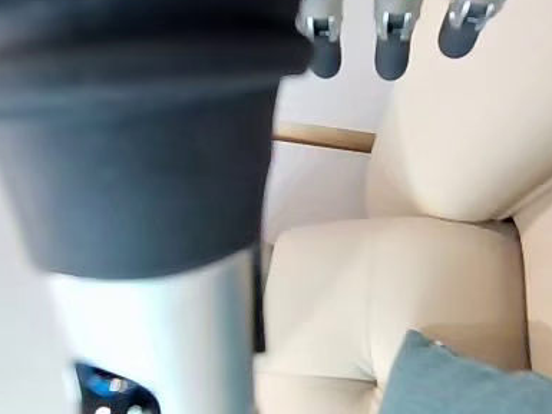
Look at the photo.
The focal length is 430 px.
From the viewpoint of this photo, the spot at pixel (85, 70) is 53 millimetres away.
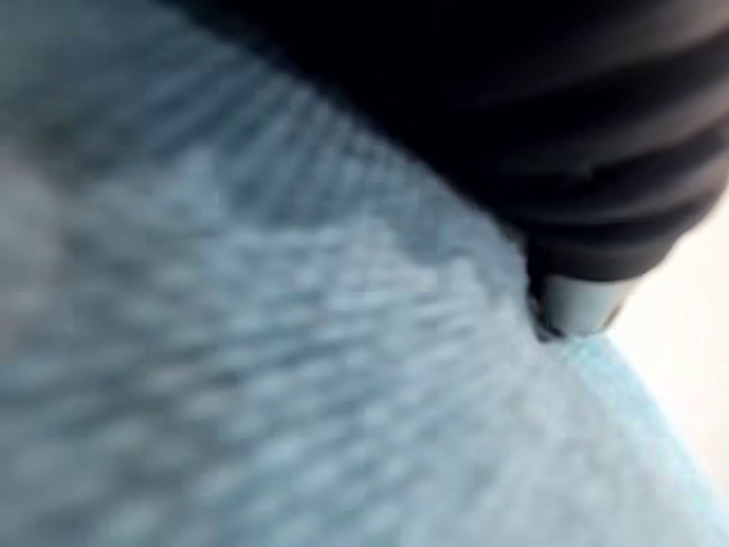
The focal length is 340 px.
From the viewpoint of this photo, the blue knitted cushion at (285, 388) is 57 millimetres away.
